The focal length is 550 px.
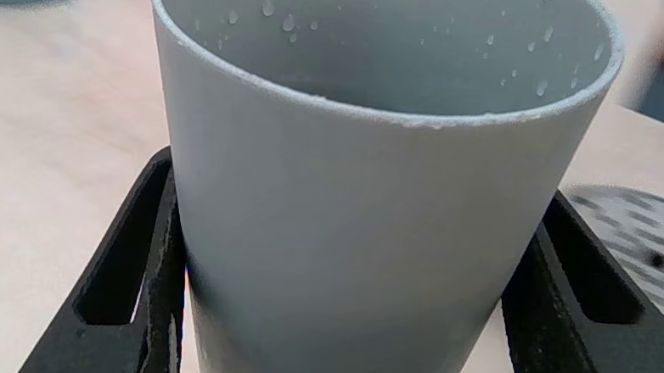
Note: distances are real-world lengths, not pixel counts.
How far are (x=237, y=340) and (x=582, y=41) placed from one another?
8.2 centimetres

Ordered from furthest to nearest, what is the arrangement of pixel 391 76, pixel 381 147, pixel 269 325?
pixel 391 76 > pixel 269 325 > pixel 381 147

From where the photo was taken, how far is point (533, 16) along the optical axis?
11.1cm

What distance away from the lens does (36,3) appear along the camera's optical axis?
2.428 ft

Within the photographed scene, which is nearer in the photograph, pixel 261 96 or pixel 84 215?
pixel 261 96

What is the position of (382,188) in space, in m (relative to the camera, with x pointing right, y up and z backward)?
(0.006, 0.000, -0.072)

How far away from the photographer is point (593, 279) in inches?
4.06

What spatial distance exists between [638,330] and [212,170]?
68mm

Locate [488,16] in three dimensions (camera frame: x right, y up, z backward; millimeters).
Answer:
(33, 36, -120)

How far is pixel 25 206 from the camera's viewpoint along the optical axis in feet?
1.359

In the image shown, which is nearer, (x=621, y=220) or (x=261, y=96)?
(x=261, y=96)

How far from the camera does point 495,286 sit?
9.6 centimetres

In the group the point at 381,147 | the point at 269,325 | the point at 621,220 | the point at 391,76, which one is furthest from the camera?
the point at 621,220

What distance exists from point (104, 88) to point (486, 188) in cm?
57.9

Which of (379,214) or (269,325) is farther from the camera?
(269,325)

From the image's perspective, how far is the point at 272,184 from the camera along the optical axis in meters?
0.076

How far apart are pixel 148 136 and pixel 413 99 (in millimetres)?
419

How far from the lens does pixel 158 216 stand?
0.106 meters

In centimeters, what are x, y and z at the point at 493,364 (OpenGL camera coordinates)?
(8.9, -9.9, -31.7)

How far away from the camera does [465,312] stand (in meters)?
0.096

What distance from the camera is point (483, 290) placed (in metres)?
0.093
